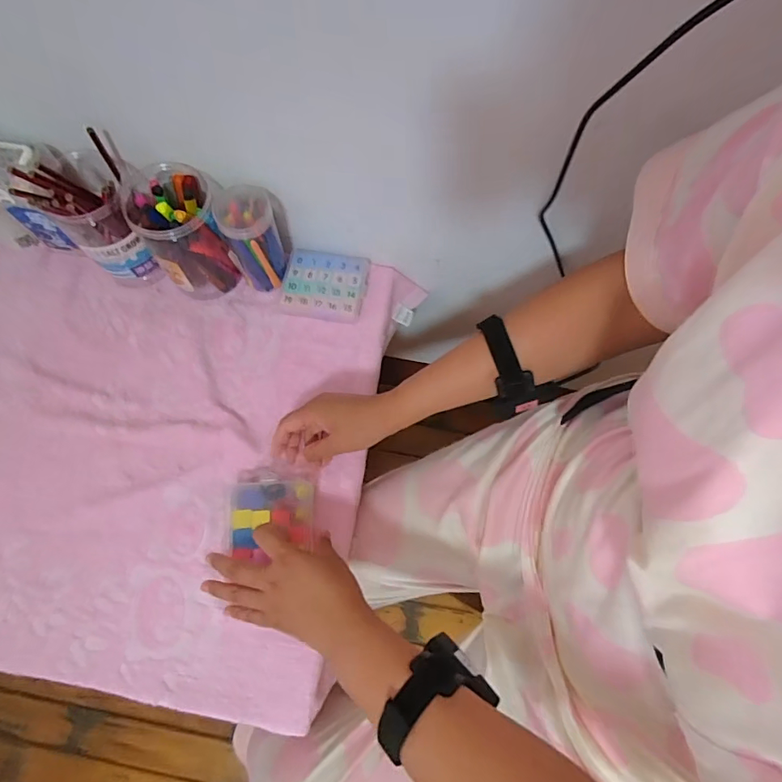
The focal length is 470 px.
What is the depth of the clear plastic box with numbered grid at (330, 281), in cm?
64.4
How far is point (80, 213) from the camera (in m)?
0.534
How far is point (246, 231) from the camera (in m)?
0.567
